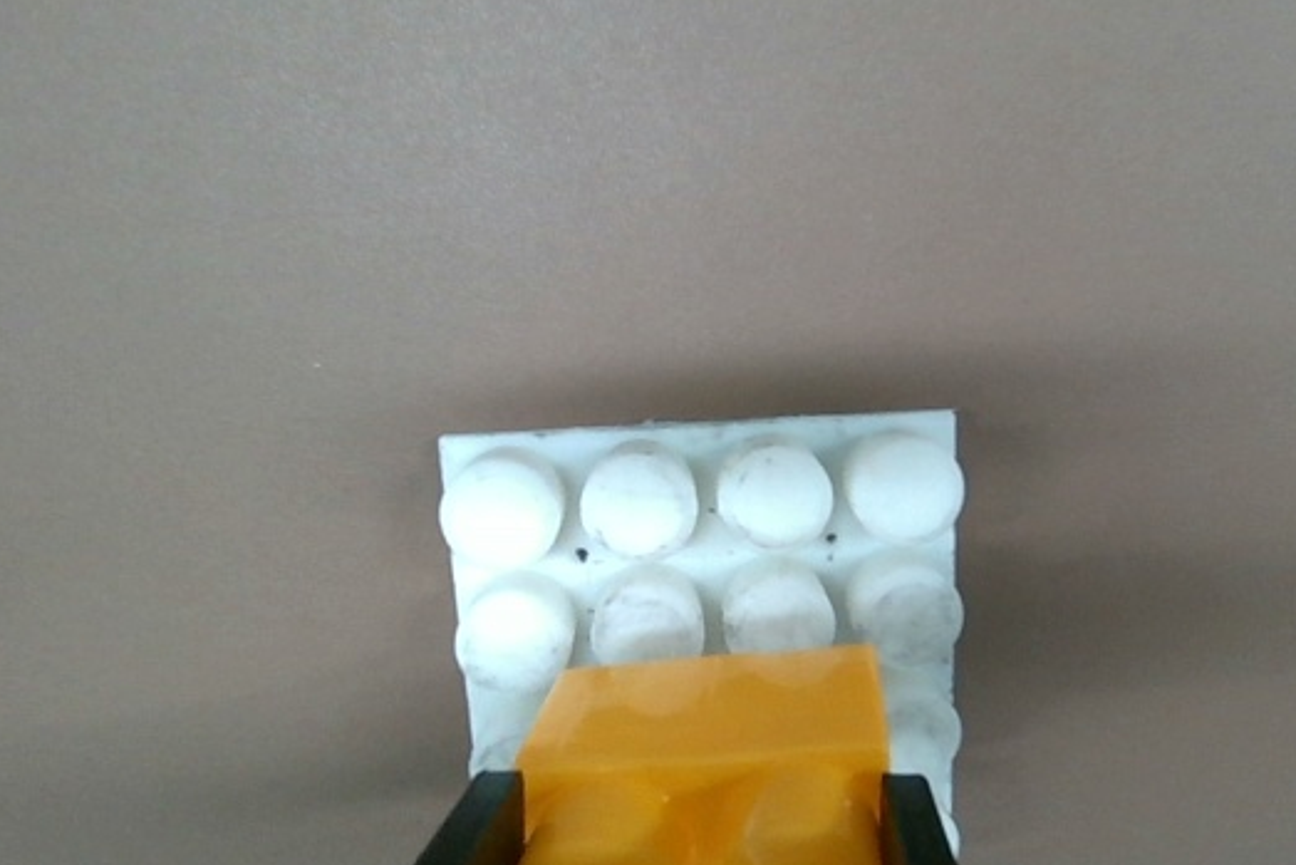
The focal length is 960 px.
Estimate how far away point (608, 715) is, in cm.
16.4
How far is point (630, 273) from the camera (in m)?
0.233
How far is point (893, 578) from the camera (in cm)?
22.4
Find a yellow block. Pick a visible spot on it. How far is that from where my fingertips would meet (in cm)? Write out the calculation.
Where the fingertips would meet: at (700, 820), depth ≈ 16.4 cm
Yellow block: at (707, 786), depth ≈ 14.9 cm
Forward = object depth - fingertip depth = 14.9 - 16.4 = -1.5 cm
Right of the fingertips ≈ 0.2 cm
Down from the fingertips ≈ -1.1 cm
Distance = √(forward² + right² + down²) = √((-1.5)² + 0.2² + (-1.1)²) = 1.9 cm
